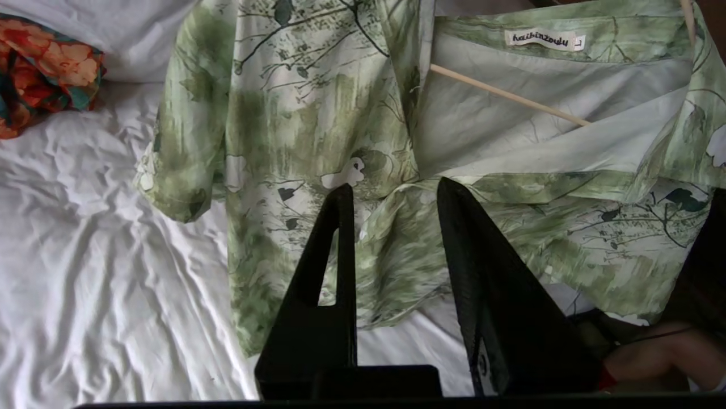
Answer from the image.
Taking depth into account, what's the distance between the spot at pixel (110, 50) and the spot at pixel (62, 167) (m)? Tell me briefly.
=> approx 0.269 metres
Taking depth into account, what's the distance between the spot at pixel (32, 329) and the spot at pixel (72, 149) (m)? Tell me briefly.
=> approx 0.346 metres
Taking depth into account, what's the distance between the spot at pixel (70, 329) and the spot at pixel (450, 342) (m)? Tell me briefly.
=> approx 0.655 metres
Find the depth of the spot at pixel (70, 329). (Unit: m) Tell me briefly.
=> The depth is 0.531 metres.
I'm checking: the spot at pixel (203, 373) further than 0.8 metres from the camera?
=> No.
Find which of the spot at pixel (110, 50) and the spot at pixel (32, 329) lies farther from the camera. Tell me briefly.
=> The farther one is the spot at pixel (110, 50).
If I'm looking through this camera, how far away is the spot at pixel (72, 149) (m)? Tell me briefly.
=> Roughly 0.691 metres from the viewpoint.
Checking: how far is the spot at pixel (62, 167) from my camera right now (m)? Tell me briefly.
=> Roughly 0.666 metres.
